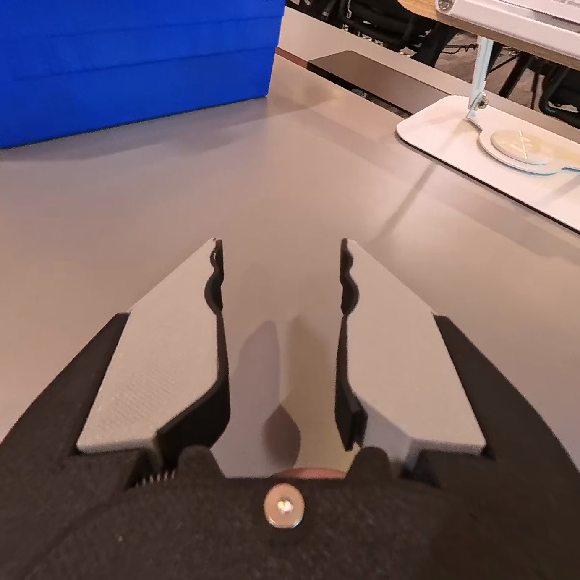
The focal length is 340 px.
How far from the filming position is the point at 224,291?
0.698ft

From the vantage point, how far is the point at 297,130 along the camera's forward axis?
13.29 inches

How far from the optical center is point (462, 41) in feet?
9.712

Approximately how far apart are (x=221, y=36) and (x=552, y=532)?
14.60 inches

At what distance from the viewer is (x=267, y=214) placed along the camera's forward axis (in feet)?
0.849

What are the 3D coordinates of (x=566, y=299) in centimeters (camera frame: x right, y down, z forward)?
(19.4, 0.4, 24.5)

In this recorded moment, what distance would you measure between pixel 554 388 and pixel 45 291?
11.86 inches

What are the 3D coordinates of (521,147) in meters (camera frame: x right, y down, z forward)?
(0.235, -0.150, 0.346)

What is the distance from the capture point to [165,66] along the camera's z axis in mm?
283

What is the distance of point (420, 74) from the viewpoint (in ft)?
1.531

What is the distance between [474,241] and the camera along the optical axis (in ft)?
0.884

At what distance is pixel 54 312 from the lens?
189mm

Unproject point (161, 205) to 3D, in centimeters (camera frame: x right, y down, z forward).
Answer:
(-9.9, -6.6, 25.0)

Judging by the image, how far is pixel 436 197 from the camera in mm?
299

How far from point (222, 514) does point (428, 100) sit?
0.494 meters
